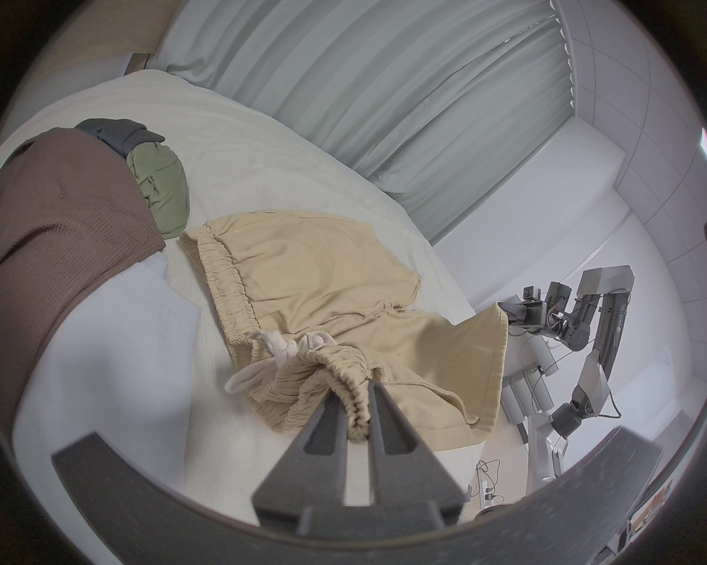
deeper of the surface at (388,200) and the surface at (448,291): surface at (388,200)
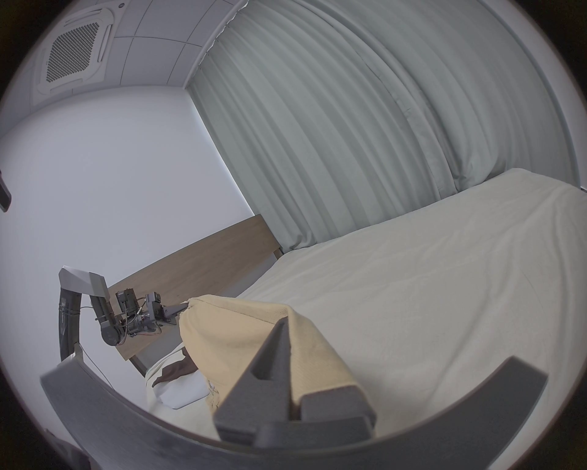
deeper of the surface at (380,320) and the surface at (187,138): surface at (187,138)
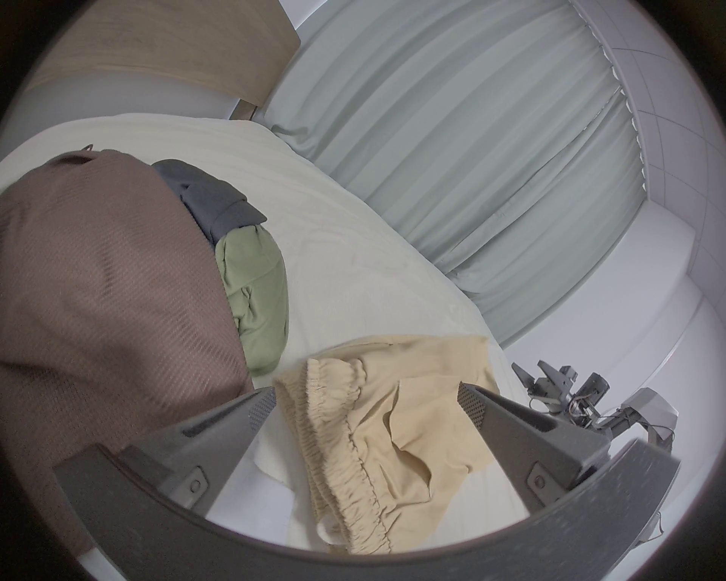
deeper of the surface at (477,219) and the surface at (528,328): surface at (528,328)
